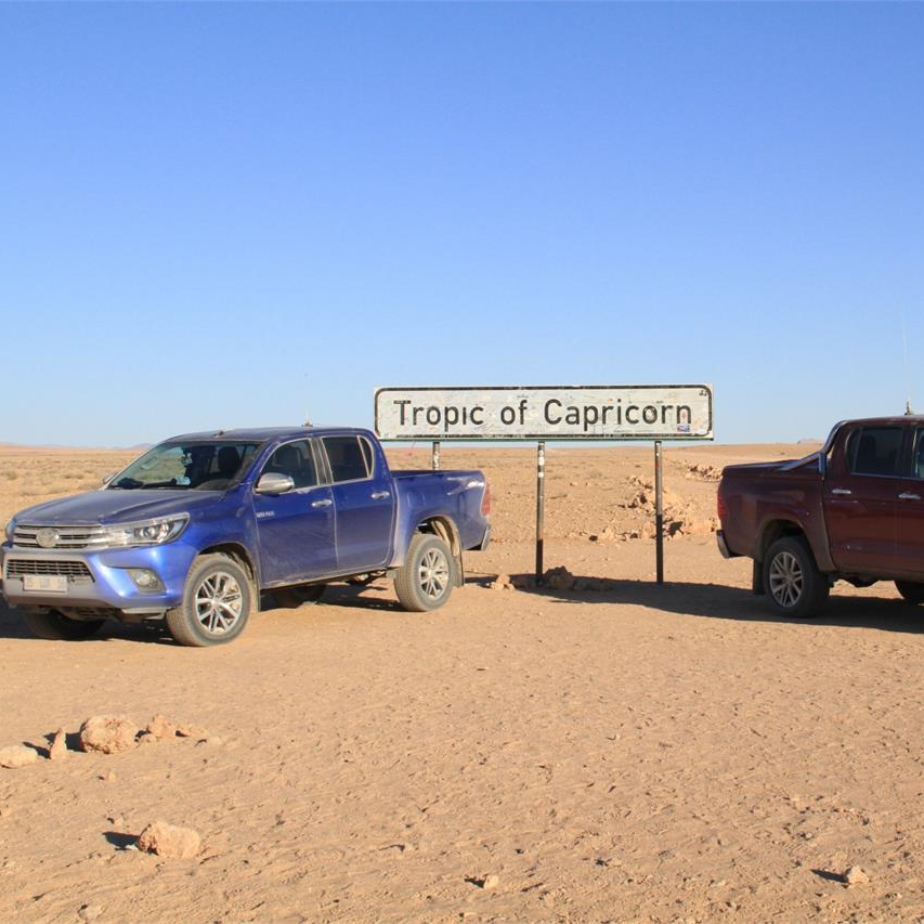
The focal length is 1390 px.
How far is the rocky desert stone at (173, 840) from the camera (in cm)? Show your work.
Opposite edges: (139, 834), (202, 849)
Physical size ~ 28.2 cm
Size in pixels = sqrt((202 - 139)**2 + (849 - 834)**2) = 65 px
Depth = focal length * physical size / size in pixels = 1390 * 28.2 / 65 = 603.0 cm
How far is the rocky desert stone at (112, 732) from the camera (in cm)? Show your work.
Opposite edges: (77, 734), (137, 736)
Physical size ~ 34.5 cm
Size in pixels = sqrt((137 - 77)**2 + (736 - 734)**2) = 60 px
Depth = focal length * physical size / size in pixels = 1390 * 34.5 / 60 = 799.2 cm
